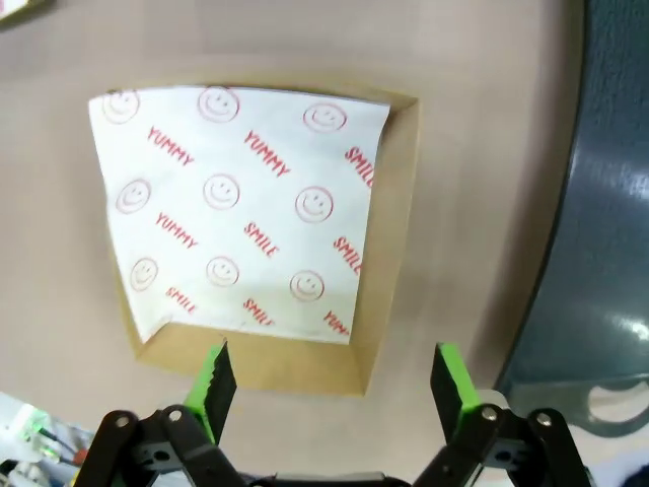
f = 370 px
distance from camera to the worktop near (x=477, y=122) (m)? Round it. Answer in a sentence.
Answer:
The picture puts the worktop near (x=477, y=122) at a depth of 0.16 m.
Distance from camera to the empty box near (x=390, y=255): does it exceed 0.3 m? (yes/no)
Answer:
no
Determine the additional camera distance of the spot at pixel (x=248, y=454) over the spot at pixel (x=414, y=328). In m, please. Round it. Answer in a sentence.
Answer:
The difference in camera distance, the spot at pixel (x=248, y=454) minus the spot at pixel (x=414, y=328), is 0.05 m.
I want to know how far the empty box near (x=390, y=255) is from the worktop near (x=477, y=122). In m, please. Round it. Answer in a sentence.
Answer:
From the empty box near (x=390, y=255) to the worktop near (x=477, y=122) it is 0.08 m.
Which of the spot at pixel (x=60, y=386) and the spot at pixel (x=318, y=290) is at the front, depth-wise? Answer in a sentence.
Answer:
Between the spot at pixel (x=60, y=386) and the spot at pixel (x=318, y=290), the lens is nearest to the spot at pixel (x=318, y=290).
